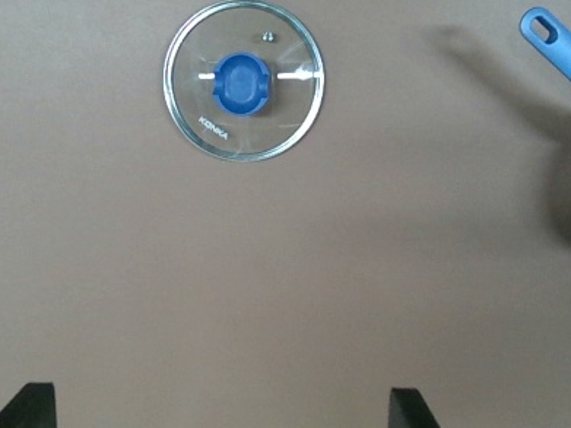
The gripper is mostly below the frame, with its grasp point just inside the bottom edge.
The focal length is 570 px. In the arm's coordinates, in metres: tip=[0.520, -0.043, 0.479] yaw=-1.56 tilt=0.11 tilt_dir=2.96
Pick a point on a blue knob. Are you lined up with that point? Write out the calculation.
Blue knob: at (243, 76)
Going straight down, the gripper lands at: (258, 176)
Offset right in the image: about -0.013 m
Offset up in the image: about 0.108 m
Image right, in the arm's axes = (cos(yaw), sin(yaw)) = (cos(-1.56), sin(-1.56)) = (0.011, -1.000)
Image up, in the arm's axes = (-sin(yaw), cos(yaw)) = (1.000, 0.011)
Move = offset right * image right + offset up * image up = -0.013 * (0.011, -1.000) + 0.108 * (1.000, 0.011) = (0.108, 0.014) m
Goal = tip + move = (0.520, -0.043) + (0.108, 0.014) = (0.628, -0.029) m
Length of the move = sqrt(0.108^2 + 0.014^2) = 0.109 m
Lined up (within 0.02 m)? 0.109 >= 0.02, so no
